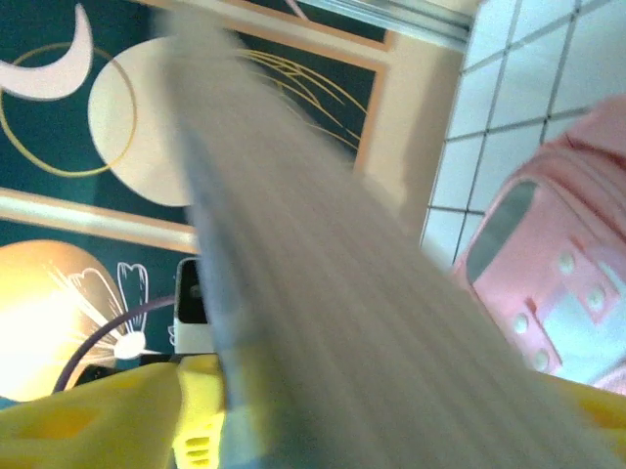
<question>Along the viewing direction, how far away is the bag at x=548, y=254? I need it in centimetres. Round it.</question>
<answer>The depth of the bag at x=548, y=254 is 28 centimeters.</answer>
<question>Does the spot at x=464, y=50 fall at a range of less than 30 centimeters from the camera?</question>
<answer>nope</answer>
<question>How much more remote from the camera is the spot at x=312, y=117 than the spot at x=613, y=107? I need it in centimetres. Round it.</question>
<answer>The depth of the spot at x=312, y=117 minus the depth of the spot at x=613, y=107 comes out to 36 centimeters.</answer>
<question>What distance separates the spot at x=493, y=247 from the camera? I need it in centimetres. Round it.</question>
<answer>The range from the camera to the spot at x=493, y=247 is 34 centimeters.</answer>
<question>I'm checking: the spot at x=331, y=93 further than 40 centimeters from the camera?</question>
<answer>yep</answer>
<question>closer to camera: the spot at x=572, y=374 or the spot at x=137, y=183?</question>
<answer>Of the spot at x=572, y=374 and the spot at x=137, y=183, the shallower in depth is the spot at x=572, y=374.</answer>
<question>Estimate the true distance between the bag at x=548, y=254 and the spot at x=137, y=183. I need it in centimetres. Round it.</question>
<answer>distance from the bag at x=548, y=254 to the spot at x=137, y=183 is roughly 54 centimeters</answer>
